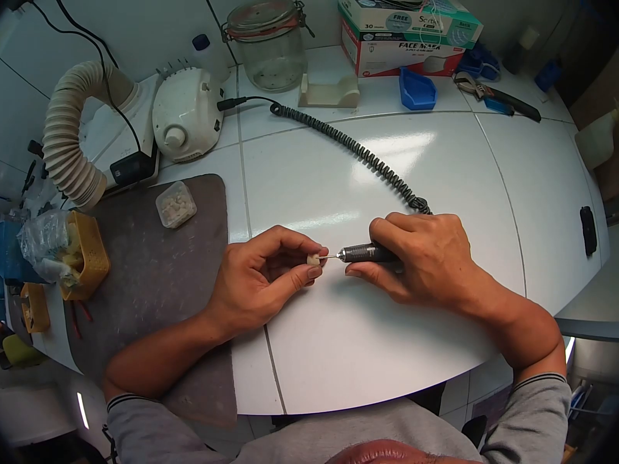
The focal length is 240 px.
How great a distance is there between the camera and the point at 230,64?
346mm

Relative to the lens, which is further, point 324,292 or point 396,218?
point 324,292

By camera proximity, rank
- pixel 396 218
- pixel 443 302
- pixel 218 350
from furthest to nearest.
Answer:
1. pixel 218 350
2. pixel 396 218
3. pixel 443 302

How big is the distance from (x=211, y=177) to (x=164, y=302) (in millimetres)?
194

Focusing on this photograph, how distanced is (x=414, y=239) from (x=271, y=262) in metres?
0.15

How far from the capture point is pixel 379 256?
242 millimetres

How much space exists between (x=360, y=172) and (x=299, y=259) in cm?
13.8

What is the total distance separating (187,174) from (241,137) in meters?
0.10

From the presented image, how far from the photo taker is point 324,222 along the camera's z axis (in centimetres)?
29.7

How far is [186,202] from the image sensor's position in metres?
0.31

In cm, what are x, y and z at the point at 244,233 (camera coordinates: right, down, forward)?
(-8.4, 0.3, 30.2)

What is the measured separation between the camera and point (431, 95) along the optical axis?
309mm

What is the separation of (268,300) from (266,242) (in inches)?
2.24

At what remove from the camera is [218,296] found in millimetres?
224

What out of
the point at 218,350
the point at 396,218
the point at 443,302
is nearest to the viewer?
the point at 443,302

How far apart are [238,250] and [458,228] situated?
0.23 m

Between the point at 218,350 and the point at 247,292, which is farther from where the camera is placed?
the point at 218,350

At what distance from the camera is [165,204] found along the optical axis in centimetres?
30.8

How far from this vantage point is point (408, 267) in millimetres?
212

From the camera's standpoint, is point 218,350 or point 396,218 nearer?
point 396,218

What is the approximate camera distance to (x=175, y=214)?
300mm

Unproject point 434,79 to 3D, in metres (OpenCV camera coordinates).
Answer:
(0.238, -0.282, 0.331)

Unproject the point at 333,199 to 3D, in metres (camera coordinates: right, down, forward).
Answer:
(0.031, -0.041, 0.301)
